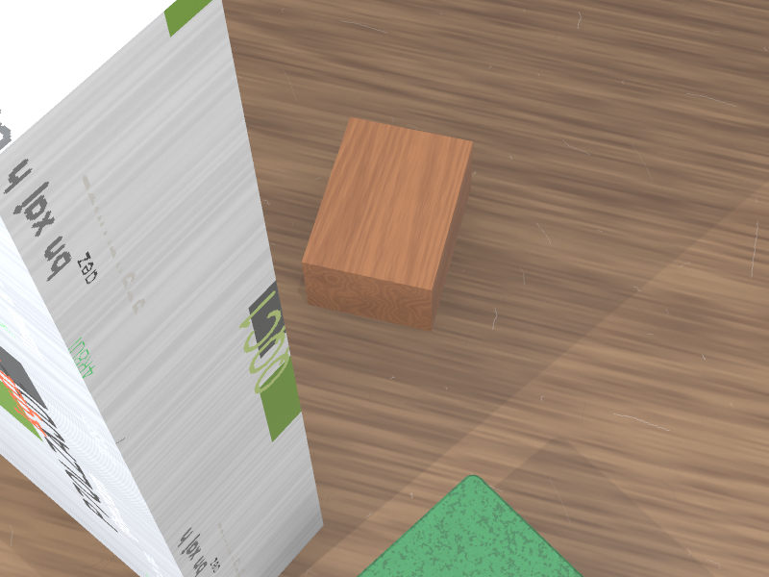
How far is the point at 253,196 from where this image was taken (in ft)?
1.009

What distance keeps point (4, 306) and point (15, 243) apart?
54 mm

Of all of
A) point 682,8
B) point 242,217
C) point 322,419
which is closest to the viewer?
point 242,217

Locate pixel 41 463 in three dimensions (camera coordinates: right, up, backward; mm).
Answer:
(-111, -56, -450)

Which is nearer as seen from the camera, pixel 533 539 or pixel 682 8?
pixel 533 539

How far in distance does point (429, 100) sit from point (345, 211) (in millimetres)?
89

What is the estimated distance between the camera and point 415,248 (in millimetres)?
519

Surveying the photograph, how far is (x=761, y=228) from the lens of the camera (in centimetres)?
55.8

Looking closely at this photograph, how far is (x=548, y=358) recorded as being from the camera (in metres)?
0.532

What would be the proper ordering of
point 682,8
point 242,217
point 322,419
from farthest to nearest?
point 682,8 > point 322,419 > point 242,217

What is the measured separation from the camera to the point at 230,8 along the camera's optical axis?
62.0 cm

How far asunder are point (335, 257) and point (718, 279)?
0.152 metres

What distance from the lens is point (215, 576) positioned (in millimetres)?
438

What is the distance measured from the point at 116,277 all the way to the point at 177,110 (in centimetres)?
3.9

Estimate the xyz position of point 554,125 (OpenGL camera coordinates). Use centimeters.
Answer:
(7.1, 6.8, -58.5)

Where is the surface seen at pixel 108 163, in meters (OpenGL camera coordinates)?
(-0.050, 0.023, -0.254)

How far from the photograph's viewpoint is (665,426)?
1.698 ft

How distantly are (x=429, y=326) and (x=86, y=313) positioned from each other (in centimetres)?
26.9

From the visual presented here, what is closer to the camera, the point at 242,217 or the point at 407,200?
the point at 242,217

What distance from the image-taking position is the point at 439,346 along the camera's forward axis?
0.536 m

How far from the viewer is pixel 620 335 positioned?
0.536 m

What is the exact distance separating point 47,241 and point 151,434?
9.5 cm
